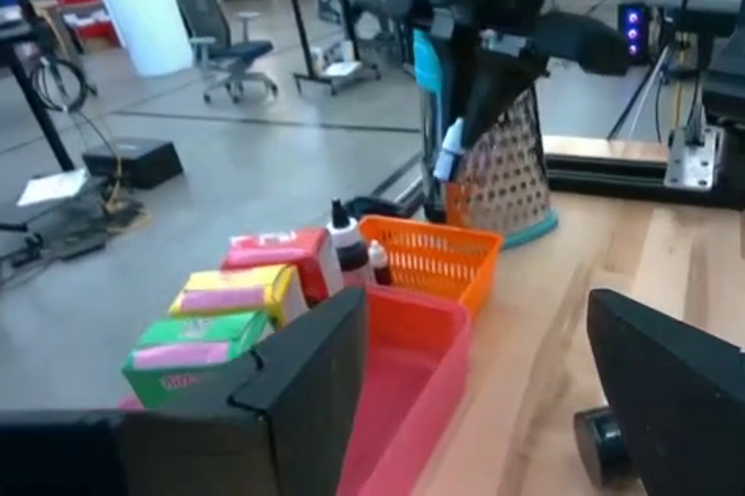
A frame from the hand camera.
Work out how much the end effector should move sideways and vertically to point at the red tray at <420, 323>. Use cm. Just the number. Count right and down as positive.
(-2.1, 15.8)
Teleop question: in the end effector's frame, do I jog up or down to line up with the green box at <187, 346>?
down
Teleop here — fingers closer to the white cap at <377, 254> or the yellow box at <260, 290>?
yellow box
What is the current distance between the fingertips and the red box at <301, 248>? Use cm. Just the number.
26.8
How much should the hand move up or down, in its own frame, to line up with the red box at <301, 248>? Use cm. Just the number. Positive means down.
8.6
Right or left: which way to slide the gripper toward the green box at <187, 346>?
left
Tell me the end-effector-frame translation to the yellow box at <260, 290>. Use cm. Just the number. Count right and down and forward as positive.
(-11.8, 9.4, 18.4)
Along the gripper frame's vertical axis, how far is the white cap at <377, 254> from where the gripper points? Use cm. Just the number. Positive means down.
14.2
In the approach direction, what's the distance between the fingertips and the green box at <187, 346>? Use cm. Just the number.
14.0
